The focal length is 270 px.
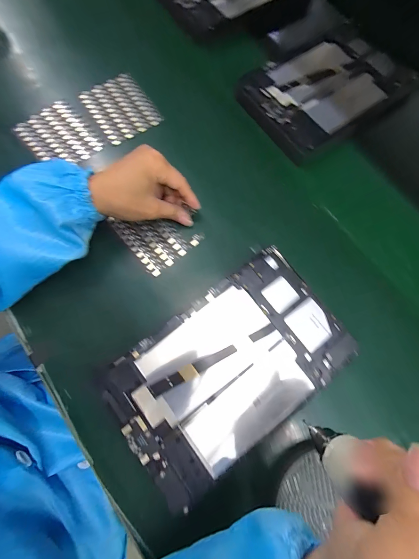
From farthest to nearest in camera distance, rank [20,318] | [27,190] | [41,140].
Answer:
[41,140] → [20,318] → [27,190]

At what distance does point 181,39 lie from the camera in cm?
43.4

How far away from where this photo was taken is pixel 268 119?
1.185 ft

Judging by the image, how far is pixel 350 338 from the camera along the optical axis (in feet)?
0.937

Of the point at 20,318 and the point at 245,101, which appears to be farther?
the point at 245,101

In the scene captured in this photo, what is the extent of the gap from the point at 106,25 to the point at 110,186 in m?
0.379

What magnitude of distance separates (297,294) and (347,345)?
0.239 feet

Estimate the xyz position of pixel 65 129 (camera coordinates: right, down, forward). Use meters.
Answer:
(-0.194, -0.202, 0.367)

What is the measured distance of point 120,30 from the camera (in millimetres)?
445

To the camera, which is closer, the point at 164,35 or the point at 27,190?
the point at 27,190

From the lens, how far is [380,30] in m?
0.703

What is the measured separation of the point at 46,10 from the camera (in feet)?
1.440

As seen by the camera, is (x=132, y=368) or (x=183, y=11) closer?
(x=132, y=368)

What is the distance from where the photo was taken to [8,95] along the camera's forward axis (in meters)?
0.431

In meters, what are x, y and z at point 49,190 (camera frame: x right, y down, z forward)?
(-0.150, -0.084, 0.258)

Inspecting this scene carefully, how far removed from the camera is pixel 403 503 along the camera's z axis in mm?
119

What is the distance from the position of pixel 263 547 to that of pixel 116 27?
26.24 inches

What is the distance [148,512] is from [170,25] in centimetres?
66.0

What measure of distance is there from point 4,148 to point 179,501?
1.497 feet

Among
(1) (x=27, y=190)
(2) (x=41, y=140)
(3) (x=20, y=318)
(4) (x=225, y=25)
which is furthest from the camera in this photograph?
(4) (x=225, y=25)

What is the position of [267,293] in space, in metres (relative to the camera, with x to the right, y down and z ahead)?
(0.064, 0.016, 0.295)

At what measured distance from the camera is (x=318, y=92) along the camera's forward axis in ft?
1.256

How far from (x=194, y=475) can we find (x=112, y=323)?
17.5cm
